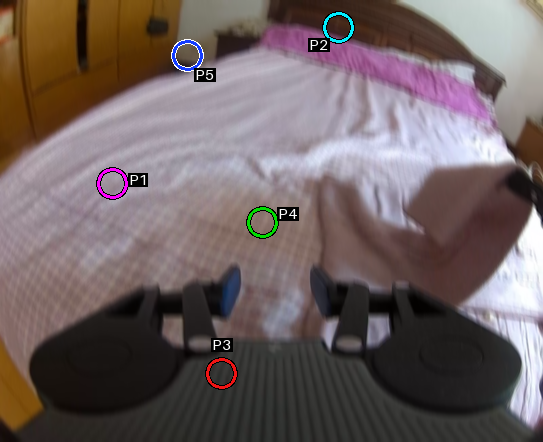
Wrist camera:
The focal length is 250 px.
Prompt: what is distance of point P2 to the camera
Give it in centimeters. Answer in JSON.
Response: {"result_cm": 156.5}

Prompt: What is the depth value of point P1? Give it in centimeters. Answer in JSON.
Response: {"result_cm": 27.3}

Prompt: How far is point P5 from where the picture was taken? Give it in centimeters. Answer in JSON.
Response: {"result_cm": 211.7}

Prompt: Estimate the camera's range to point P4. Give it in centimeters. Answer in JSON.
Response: {"result_cm": 27.1}

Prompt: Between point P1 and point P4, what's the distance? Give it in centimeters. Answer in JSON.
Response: {"result_cm": 19.9}

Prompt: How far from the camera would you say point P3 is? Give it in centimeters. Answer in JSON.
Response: {"result_cm": 4.9}

